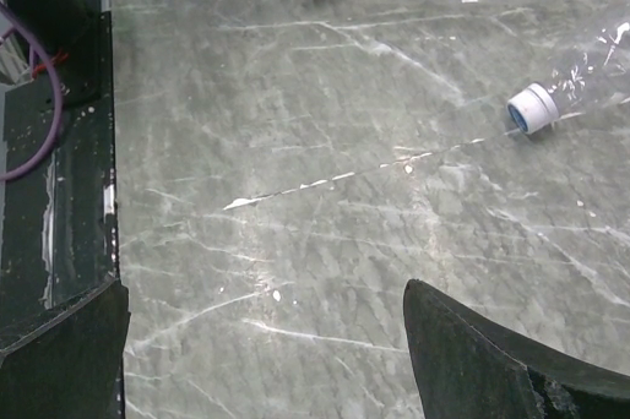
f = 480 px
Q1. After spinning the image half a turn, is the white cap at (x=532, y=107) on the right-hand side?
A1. no

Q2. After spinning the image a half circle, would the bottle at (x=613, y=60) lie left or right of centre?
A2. left

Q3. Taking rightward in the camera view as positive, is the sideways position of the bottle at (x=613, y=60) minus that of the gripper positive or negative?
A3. positive

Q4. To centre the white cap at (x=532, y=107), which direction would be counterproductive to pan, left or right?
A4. left

